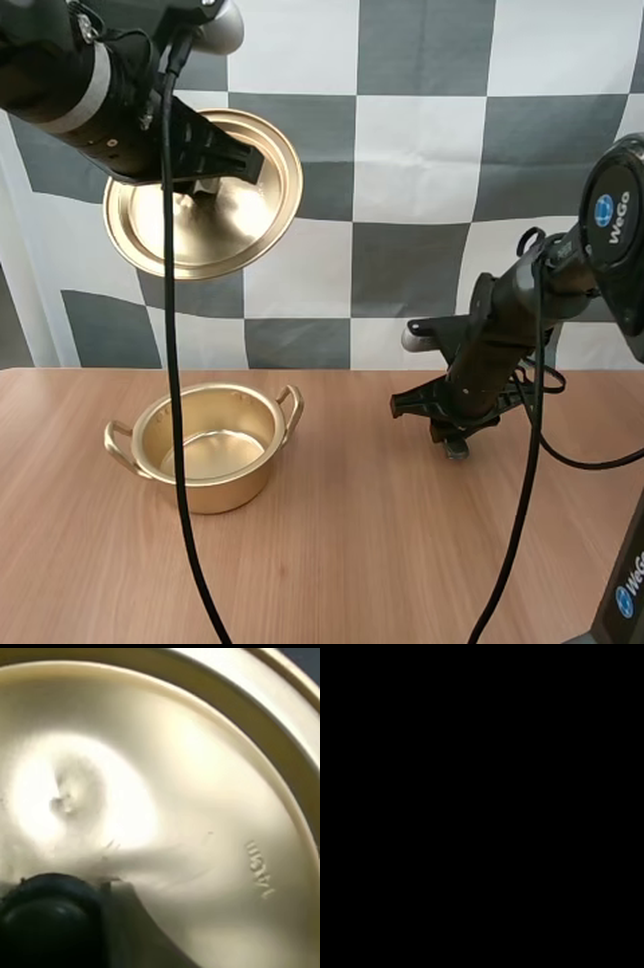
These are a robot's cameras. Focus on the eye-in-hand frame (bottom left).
How far from the camera would you say point (290,876) is? Report lengths in cm. Round it. Spell it out. Fourteen centimetres
Tell me the distance between the lid seen at (72,766) and point (109,752). Report lengths in cm. Round it. Spell it out. One centimetre
Give me the depth of point (119,815). Report lengths in cm. Round it. Spell it out. Fourteen centimetres
Is the lid seen at (72,766) more than 30 centimetres from where the picture was taken? Reply YES or NO. NO
